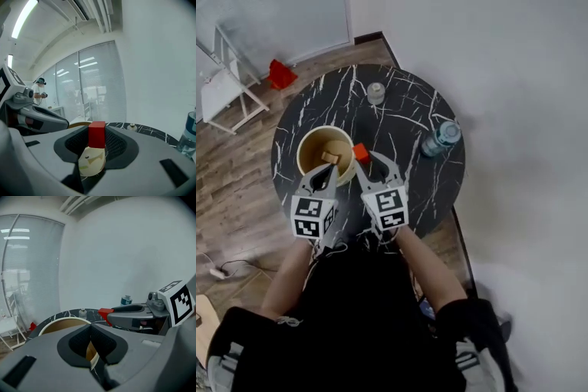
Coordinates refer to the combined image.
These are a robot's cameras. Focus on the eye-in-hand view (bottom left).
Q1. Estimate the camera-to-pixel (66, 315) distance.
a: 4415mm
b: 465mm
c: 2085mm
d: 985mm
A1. b

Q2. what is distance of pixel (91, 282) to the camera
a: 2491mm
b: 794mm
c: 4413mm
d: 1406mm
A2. b

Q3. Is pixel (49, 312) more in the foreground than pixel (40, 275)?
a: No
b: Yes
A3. a

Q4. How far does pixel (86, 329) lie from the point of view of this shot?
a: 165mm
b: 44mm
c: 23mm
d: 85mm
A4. d

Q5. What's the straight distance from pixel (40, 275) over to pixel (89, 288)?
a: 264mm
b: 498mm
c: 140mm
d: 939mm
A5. d

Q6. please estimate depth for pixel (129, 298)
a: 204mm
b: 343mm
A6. b

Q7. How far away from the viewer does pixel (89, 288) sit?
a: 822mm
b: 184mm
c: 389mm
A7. a

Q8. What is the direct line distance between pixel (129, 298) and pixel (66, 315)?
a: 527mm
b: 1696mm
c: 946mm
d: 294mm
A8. a

